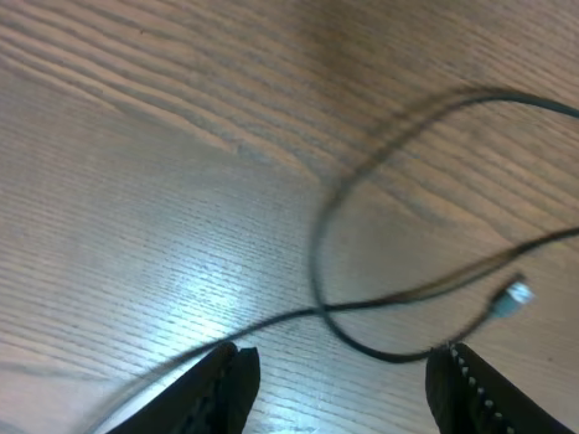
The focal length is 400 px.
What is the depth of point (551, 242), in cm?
31.4
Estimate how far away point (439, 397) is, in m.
0.097
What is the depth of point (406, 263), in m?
0.302
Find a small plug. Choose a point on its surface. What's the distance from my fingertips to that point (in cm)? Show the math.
Where the fingertips would meet: pixel (340, 365), depth: about 9.5 cm
Small plug: pixel (516, 295), depth: about 31.8 cm
Forward = object depth - fingertip depth = 31.8 - 9.5 = 22.3 cm
Right of the fingertips: about 13.7 cm
Down from the fingertips: about 2.4 cm
Distance = sqrt(forward^2 + right^2 + down^2) = sqrt(22.3^2 + 13.7^2 + 2.4^2) = 26.3 cm
